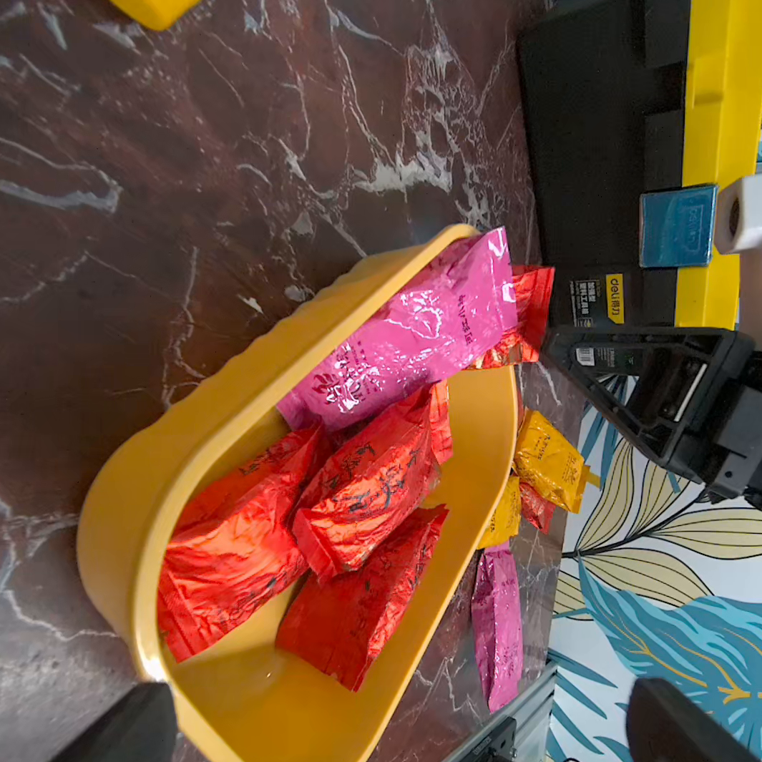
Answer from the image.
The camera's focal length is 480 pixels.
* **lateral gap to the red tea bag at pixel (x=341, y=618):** Left by 28 mm.
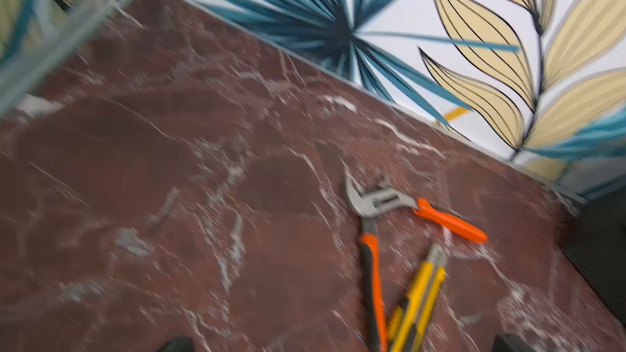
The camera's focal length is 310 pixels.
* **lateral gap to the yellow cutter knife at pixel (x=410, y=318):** Right by 69 mm.
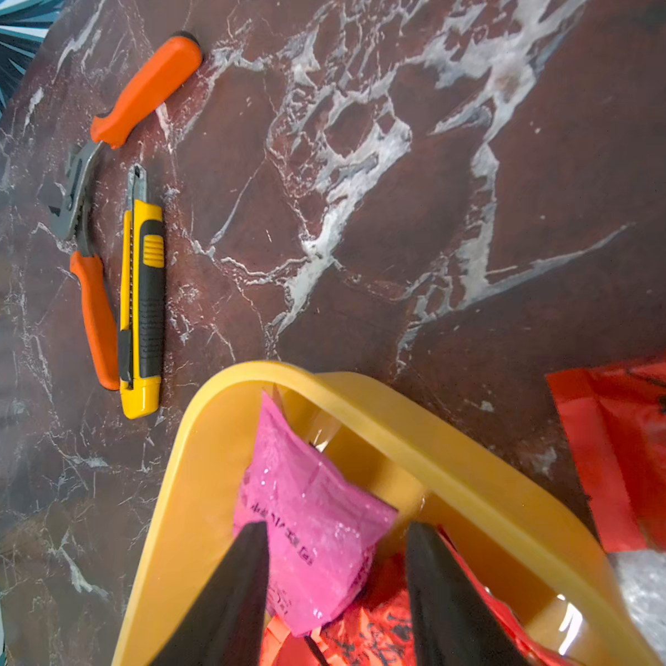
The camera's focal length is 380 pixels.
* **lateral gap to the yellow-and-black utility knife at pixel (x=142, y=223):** Left by 126 mm.
